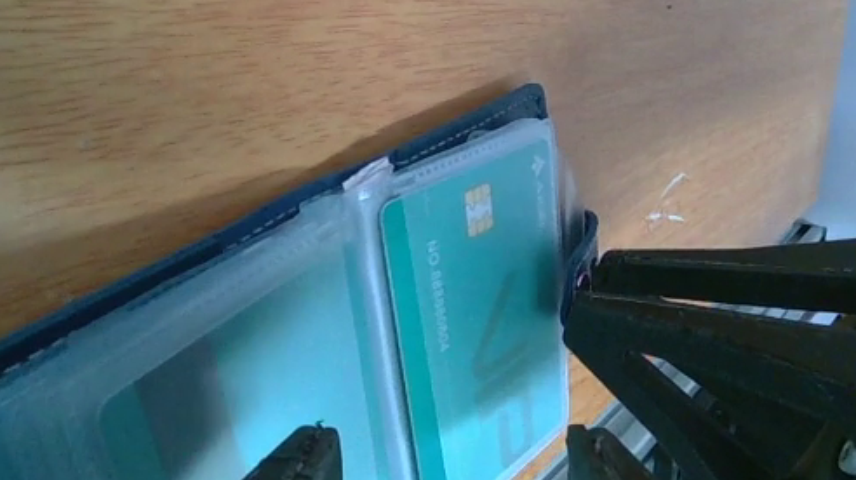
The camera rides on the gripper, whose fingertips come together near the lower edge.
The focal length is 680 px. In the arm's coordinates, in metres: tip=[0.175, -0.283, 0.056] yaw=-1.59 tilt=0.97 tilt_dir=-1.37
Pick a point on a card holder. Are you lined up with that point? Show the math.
Card holder: pixel (119, 416)
Spot straight below the gripper: (275, 386)
Gap right in the picture ~ -0.027 m
Gap up in the picture ~ 0.006 m (as if seen from straight overhead; perspective puts the point's pixel below the landing spot)
Picture right, in the arm's axes = (cos(yaw), sin(yaw)) = (cos(-1.59), sin(-1.59)) = (-0.019, -1.000)
Picture up, in the arm's axes = (-sin(yaw), cos(yaw)) = (1.000, -0.019)
Move = gap right * picture right + gap up * picture up = -0.027 * (-0.019, -1.000) + 0.006 * (1.000, -0.019) = (0.007, 0.027) m
Target = tip + move = (0.175, -0.283) + (0.007, 0.027) = (0.182, -0.256) m
Length of the move = sqrt(0.007**2 + 0.027**2) = 0.028 m
Lined up (within 0.02 m)? 0.028 >= 0.02, so no
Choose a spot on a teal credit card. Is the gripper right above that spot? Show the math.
Teal credit card: pixel (472, 239)
Spot straight below the gripper: (275, 386)
Gap right in the picture ~ 0.054 m
Gap up in the picture ~ 0.014 m
Picture right, in the arm's axes = (cos(yaw), sin(yaw)) = (cos(-1.59), sin(-1.59)) = (-0.019, -1.000)
Picture up, in the arm's axes = (-sin(yaw), cos(yaw)) = (1.000, -0.019)
Move = gap right * picture right + gap up * picture up = 0.054 * (-0.019, -1.000) + 0.014 * (1.000, -0.019) = (0.013, -0.054) m
Target = tip + move = (0.175, -0.283) + (0.013, -0.054) = (0.188, -0.337) m
Length of the move = sqrt(0.013**2 + (-0.054)**2) = 0.056 m
Lined up (within 0.02 m)? 0.056 >= 0.02, so no
